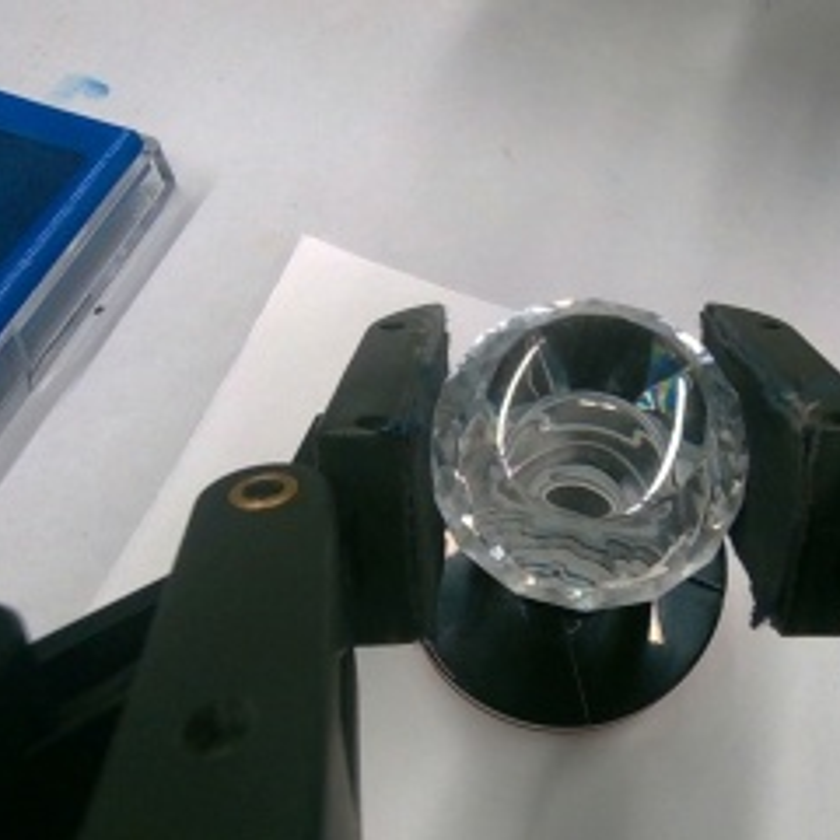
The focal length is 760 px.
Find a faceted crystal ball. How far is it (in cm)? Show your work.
Position in the image: (589, 435)
Edges: (588, 302), (588, 610)
Apparent span = 610 − 302 = 308 px
Physical span ≈ 3.5 cm
Distance = focal length × physical span ÷ apparent span = 760 × 3.5 ÷ 308 = 8.6 cm
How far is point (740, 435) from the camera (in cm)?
8.7
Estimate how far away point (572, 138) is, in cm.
18.7
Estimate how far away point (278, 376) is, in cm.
15.3
